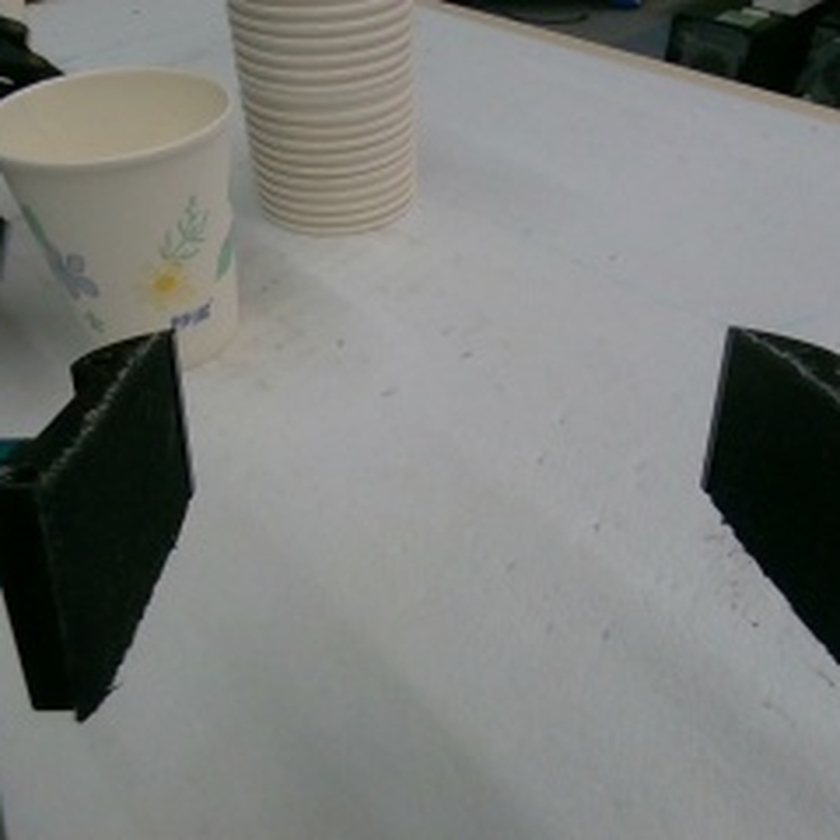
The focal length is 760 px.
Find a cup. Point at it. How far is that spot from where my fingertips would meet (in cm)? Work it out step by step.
Where the fingertips would meet: at (447, 463), depth ≈ 11.2 cm
Cup: at (117, 176), depth ≈ 20.5 cm
Forward = object depth − fingertip depth = 20.5 − 11.2 = 9.3 cm
Right of the fingertips ≈ -8.2 cm
Down from the fingertips ≈ -7.2 cm
Distance = √(forward² + right² + down²) = √(9.3² + (-8.2)² + (-7.2)²) = 14.3 cm
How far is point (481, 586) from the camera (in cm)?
19.5
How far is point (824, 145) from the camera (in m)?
0.374
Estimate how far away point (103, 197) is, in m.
0.208
